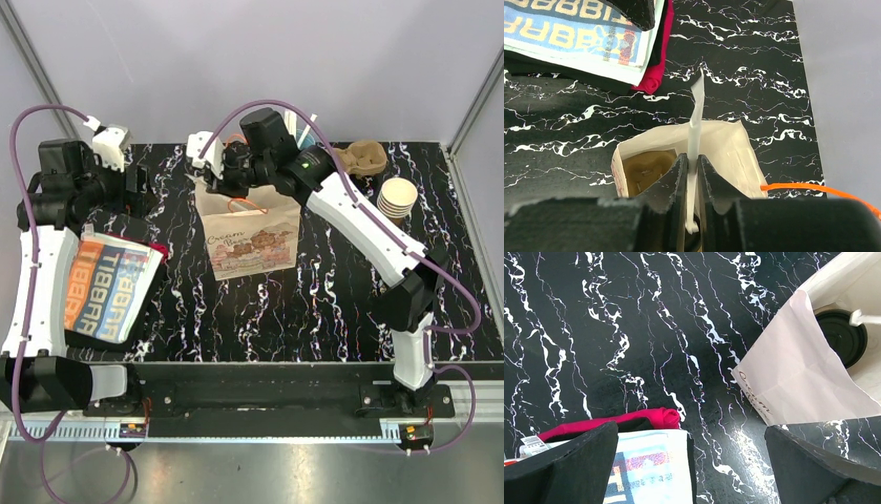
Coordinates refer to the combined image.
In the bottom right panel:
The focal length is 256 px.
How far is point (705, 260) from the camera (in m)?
0.469
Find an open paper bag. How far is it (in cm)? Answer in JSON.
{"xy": [793, 382], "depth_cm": 26.2}
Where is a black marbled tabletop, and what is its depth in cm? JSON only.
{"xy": [617, 316], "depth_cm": 44.6}
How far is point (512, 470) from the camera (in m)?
0.078
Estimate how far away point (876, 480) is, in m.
0.069
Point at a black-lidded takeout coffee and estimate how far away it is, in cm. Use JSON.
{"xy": [840, 336], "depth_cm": 34.3}
